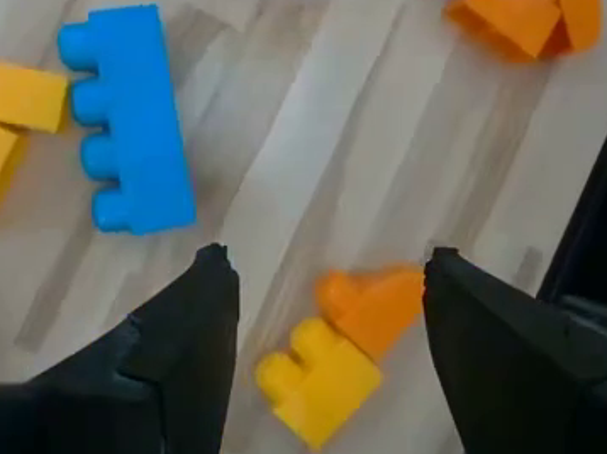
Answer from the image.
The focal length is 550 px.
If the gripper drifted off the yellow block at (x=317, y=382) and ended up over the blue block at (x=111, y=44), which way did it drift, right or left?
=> left
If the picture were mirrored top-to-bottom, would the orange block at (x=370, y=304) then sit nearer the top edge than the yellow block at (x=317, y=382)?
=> no
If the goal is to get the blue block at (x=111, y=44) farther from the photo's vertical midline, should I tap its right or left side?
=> right
